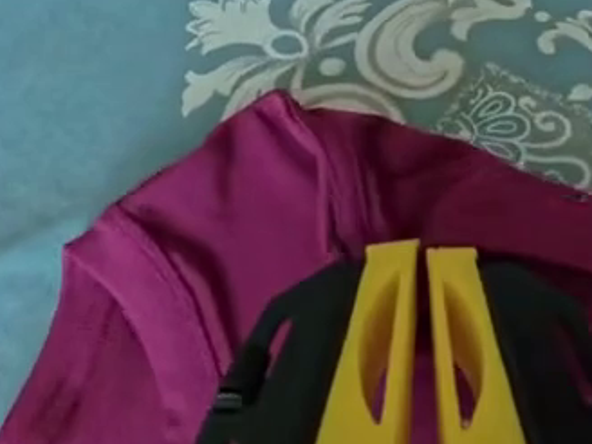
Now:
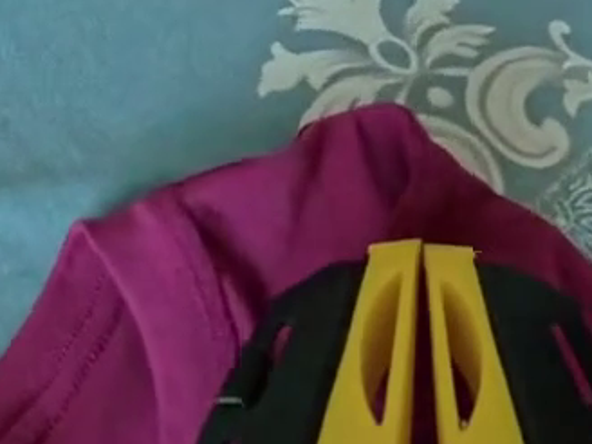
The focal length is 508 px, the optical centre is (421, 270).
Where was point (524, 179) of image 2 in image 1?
[421, 109]
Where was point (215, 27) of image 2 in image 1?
[143, 74]
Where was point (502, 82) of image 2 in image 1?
[389, 33]
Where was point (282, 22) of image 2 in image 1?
[191, 53]
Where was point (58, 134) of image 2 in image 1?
[49, 193]
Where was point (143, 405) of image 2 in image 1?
[141, 365]
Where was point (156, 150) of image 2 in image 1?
[117, 181]
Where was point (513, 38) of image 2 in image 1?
out of view
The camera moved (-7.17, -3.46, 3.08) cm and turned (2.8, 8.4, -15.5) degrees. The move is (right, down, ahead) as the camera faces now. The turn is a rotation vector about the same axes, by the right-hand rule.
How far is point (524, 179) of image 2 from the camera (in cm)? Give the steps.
Match in image 1: (421, 109)
Lens distortion: small
With the camera's turn undone = (421, 109) rotated by (-2.8, -8.4, 15.5) degrees = (387, 131)
Shift in x = 387 - 524 = -137 px
Pixels from centre = 387 - 421 = -34 px
Depth = (focal length × move right - pixels from centre × move ahead) / shift = (508 × (-7.17) - (-34) × 3.08) / (-137) = (-3642.36 - (-104.72)) / (-137) = -3537.64 / (-137) = 25.8 cm
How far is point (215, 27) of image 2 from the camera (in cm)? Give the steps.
Match in image 1: (143, 74)
Lens distortion: too large to triangulate
Depth by eye ≈ 22.6 cm
